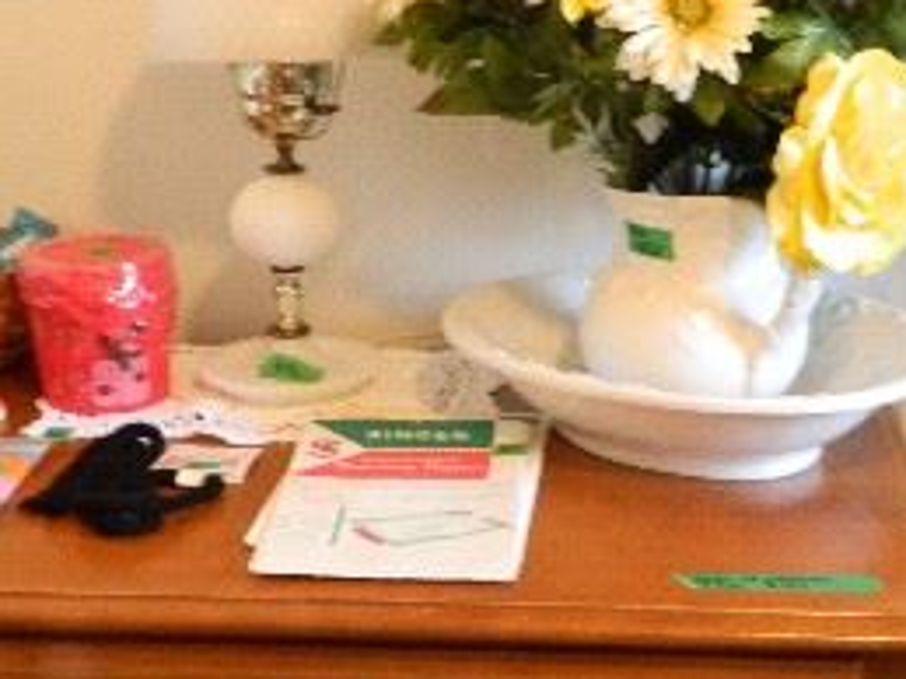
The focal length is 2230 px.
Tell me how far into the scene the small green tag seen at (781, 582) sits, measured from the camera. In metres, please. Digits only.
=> 1.5
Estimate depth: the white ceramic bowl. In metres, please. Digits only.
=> 1.6
